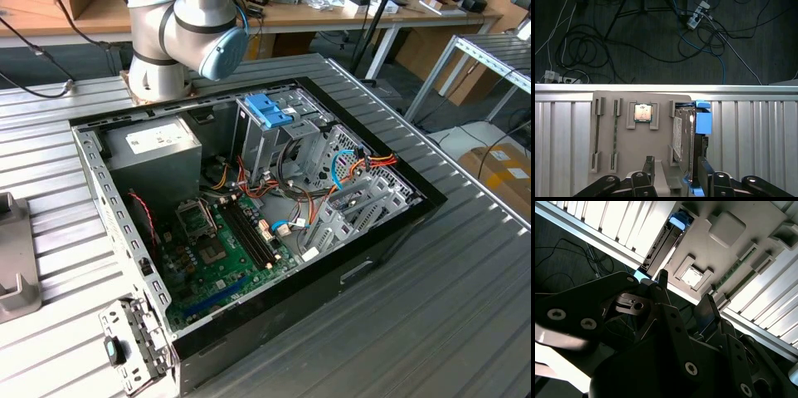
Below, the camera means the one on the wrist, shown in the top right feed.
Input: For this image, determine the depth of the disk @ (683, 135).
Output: About 23.7 centimetres
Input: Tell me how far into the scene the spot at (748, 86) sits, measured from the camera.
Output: About 38.1 centimetres
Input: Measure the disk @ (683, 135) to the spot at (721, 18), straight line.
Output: About 130.6 centimetres
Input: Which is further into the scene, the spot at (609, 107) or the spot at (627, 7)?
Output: The spot at (627, 7)
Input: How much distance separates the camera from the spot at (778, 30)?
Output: About 130.7 centimetres
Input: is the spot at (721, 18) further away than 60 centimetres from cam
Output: Yes
